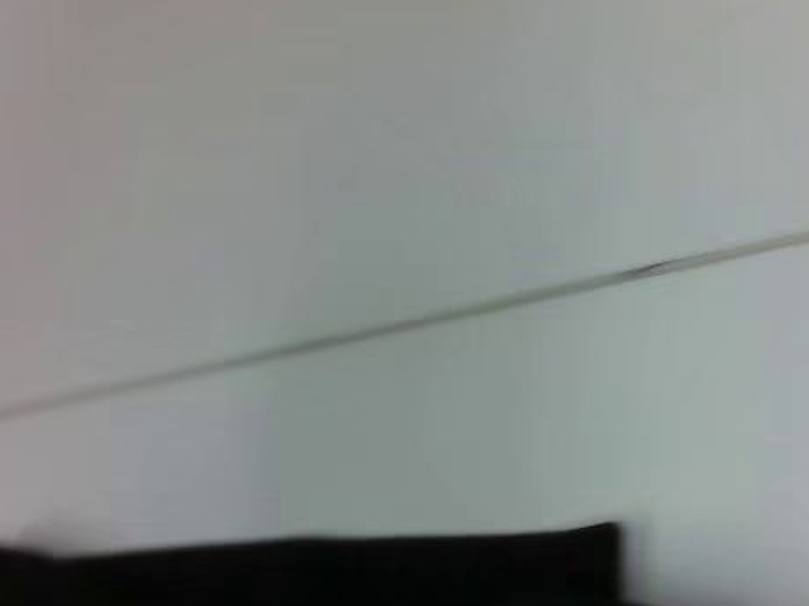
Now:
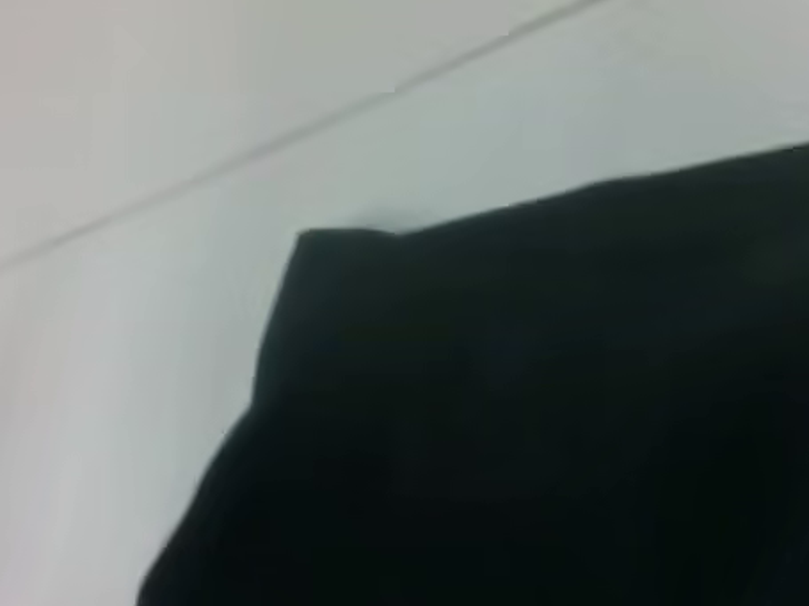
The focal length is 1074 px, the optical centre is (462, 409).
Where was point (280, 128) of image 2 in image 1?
out of view
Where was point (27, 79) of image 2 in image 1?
out of view
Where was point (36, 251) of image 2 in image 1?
out of view
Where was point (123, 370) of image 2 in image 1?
out of view
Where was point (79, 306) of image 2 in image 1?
out of view
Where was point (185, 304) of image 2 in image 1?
out of view
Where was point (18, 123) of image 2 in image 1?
out of view
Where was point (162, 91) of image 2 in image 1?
out of view
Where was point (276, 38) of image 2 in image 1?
out of view
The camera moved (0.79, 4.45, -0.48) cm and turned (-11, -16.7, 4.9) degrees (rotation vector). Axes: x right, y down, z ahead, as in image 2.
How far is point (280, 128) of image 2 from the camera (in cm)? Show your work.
In image 1: out of view, so can't triangulate
Estimated depth: about 46.1 cm
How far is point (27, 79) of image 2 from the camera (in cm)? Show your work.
In image 1: out of view, so can't triangulate
Estimated depth: about 66.7 cm
